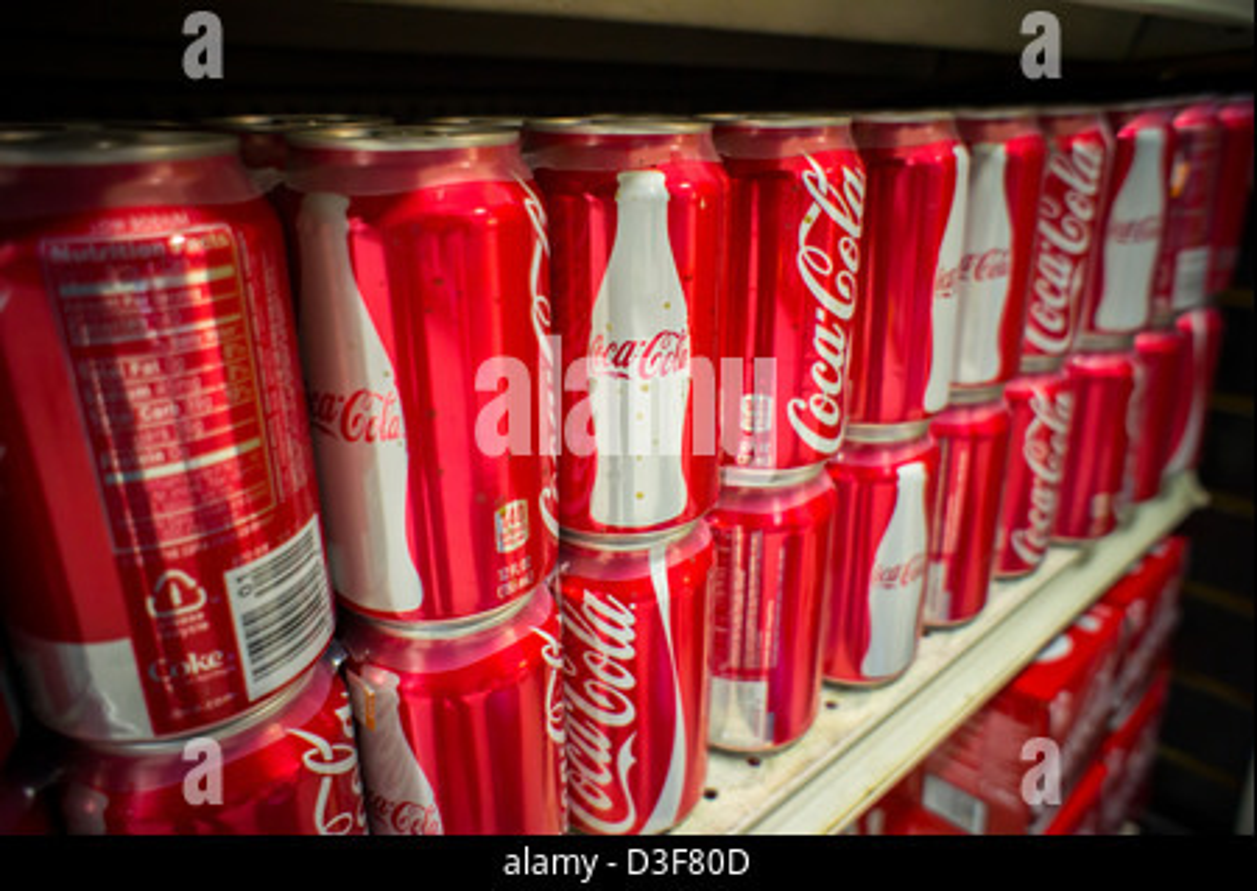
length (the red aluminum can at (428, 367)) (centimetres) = 12
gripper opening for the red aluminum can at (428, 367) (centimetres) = 6
